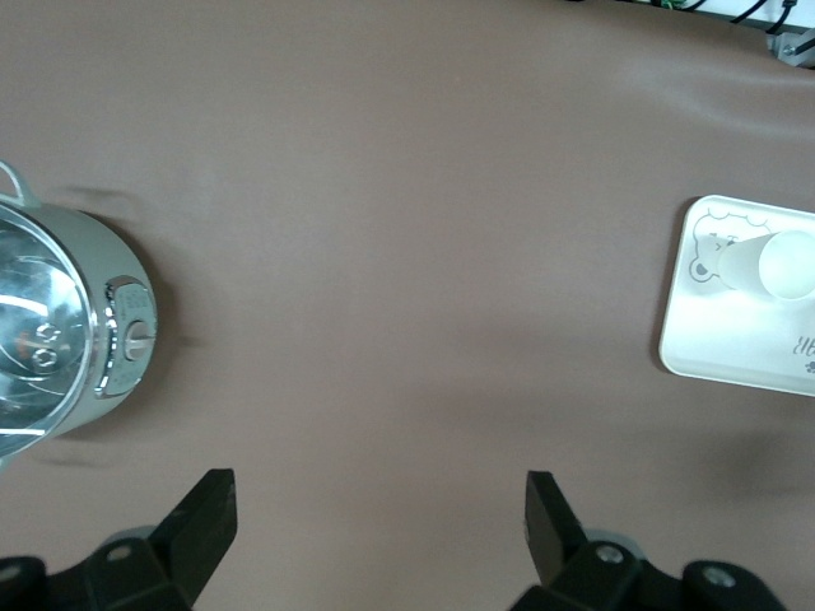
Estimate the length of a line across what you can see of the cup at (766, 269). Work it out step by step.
True size: about 6.3 cm
Opposite edges: (766, 236), (766, 294)
Size in pixels = 294 - 236 = 58 px
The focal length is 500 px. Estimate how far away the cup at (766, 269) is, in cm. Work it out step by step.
Depth = focal length * true size / size in pixels = 500 * 6.3 / 58 = 54.3 cm
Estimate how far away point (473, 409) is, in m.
0.60
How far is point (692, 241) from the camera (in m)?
0.59
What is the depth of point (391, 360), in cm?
58.9
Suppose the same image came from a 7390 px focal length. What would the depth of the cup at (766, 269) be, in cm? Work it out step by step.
Depth = focal length * true size / size in pixels = 7390 * 6.3 / 58 = 802.7 cm
